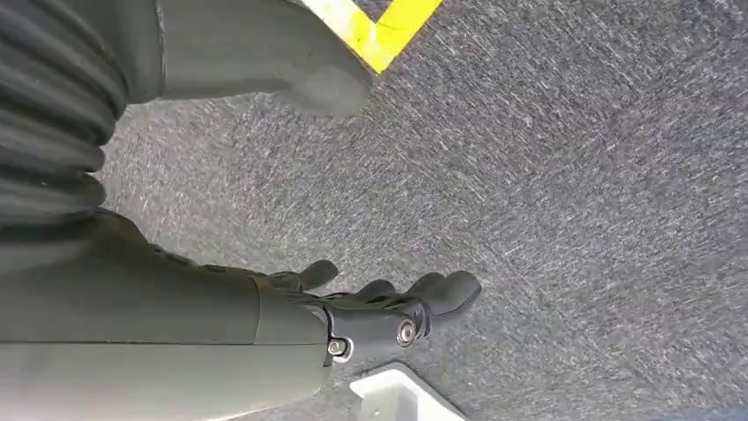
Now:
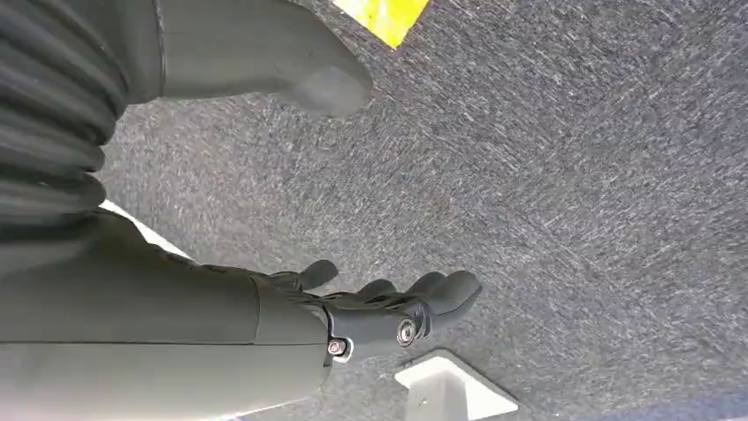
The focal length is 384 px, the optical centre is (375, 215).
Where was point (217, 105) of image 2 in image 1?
[196, 103]
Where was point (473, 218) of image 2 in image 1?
[439, 240]
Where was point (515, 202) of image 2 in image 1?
[479, 229]
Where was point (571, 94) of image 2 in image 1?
[539, 136]
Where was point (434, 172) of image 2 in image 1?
[406, 193]
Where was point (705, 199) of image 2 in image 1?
[647, 244]
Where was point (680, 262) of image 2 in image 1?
[622, 299]
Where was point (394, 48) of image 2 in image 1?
[379, 72]
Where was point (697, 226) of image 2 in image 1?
[639, 268]
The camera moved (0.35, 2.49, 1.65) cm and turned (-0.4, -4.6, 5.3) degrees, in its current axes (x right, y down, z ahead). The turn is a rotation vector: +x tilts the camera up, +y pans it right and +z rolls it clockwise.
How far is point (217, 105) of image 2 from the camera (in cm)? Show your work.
Same point in image 1: (196, 103)
Lens distortion: small
Corrected for the turn = (196, 103) rotated by (0.4, 4.6, -5.3) degrees = (223, 119)
Disparity in y = 119 - 105 = 14 px
Pixels from centre = 119 - 215 = -96 px
Depth = (focal length × move down - pixels from centre × move ahead) / disparity = (384 × 2.49 - (-96) × 1.65) / 14 = (956.16 - (-158.4)) / 14 = 1114.56 / 14 = 79.6 cm
